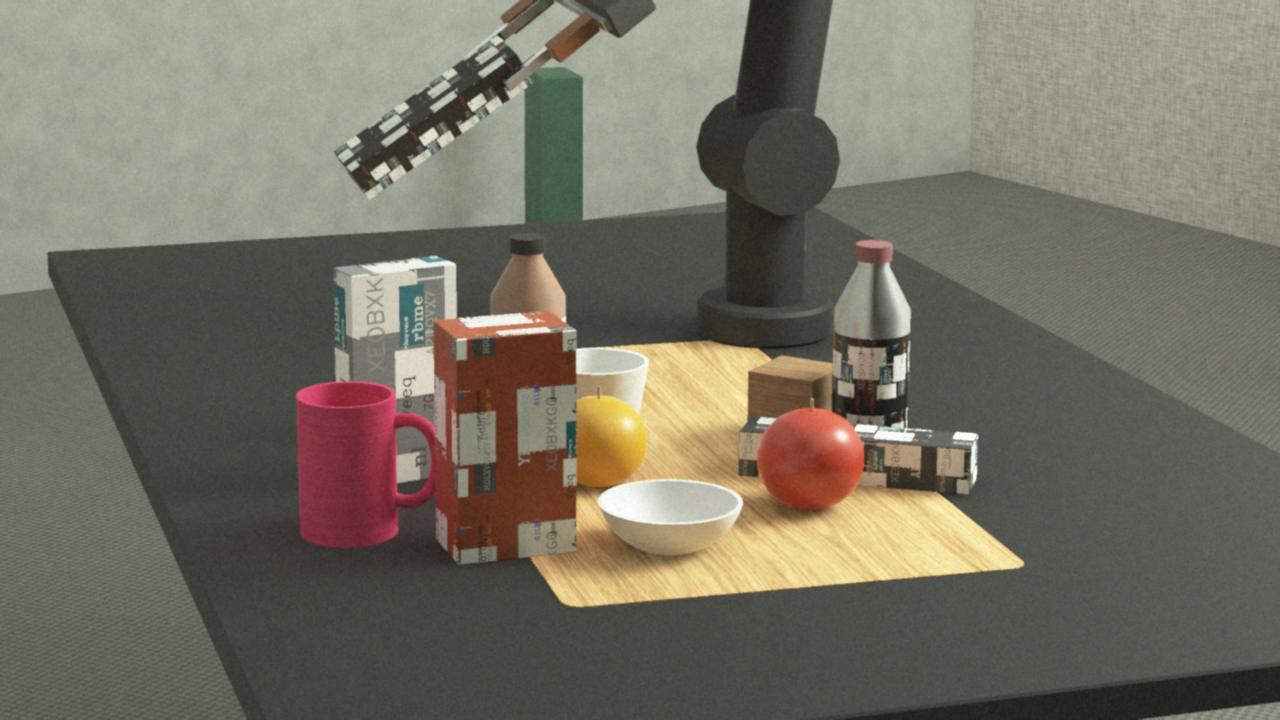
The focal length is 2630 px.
Input: Tell me the distance between the camera and the bottle seen at (871, 343). Answer in m. Digits only.
Output: 2.15
Input: Tell me the distance between the camera and the spot at (633, 16). Answer in m. Digits only.
Output: 2.41
Input: Tell me the distance between the camera and the bowl seen at (670, 514). Answer in m. Digits only.
Output: 2.01
